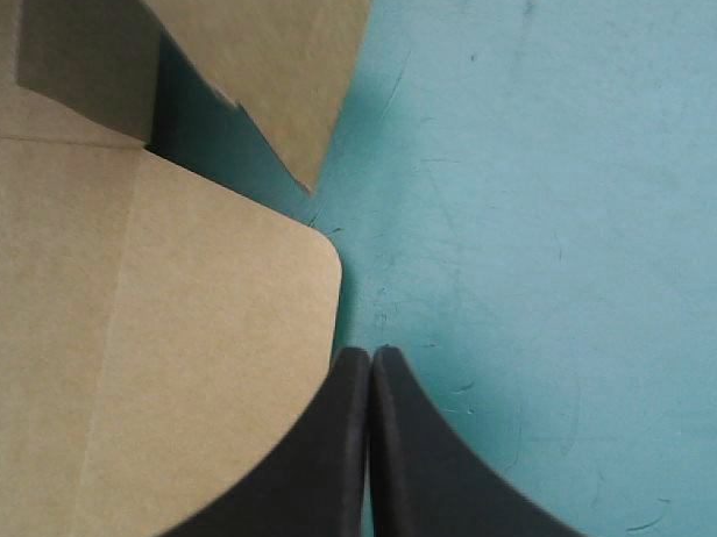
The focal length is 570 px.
From the lens, the surface at (532, 159) is about 26.3 cm away.
The surface at (581, 65) and the surface at (229, 202) sit about 17.7 cm from each other.
The surface at (397, 76) appears at a camera distance of 27.8 cm.
The surface at (544, 98) has a depth from the camera of 26.7 cm.
The distance from the camera to the surface at (416, 258) is 26.4 cm.
